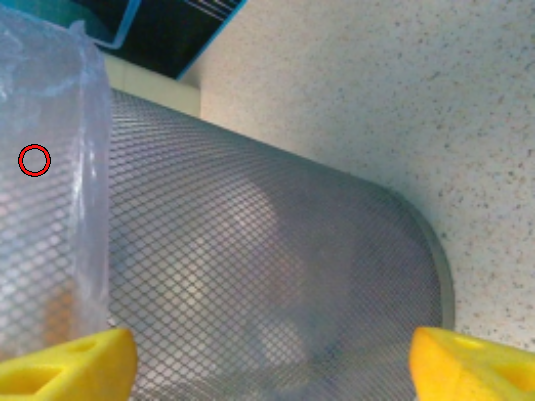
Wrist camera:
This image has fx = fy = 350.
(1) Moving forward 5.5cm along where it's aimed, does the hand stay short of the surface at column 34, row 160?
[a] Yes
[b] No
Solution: [b] No
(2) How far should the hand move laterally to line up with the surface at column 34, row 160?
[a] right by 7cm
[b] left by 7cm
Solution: [b] left by 7cm
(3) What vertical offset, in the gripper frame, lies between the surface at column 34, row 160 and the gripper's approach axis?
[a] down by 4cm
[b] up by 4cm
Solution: [b] up by 4cm
